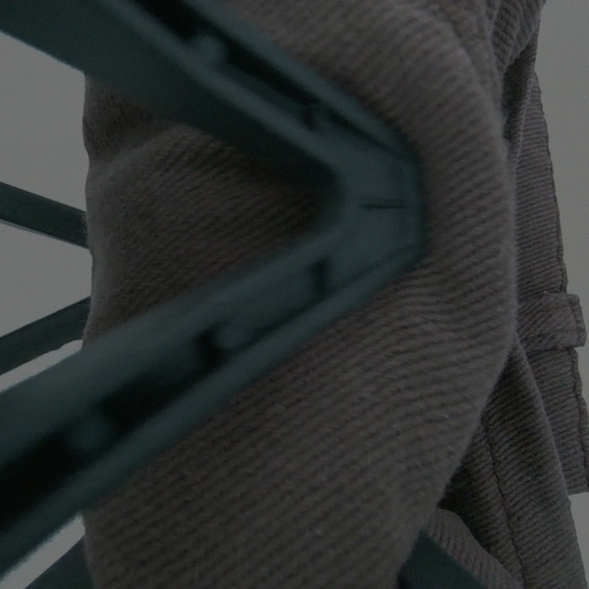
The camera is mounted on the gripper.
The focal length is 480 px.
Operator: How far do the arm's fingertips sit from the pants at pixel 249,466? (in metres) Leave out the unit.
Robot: 0.043
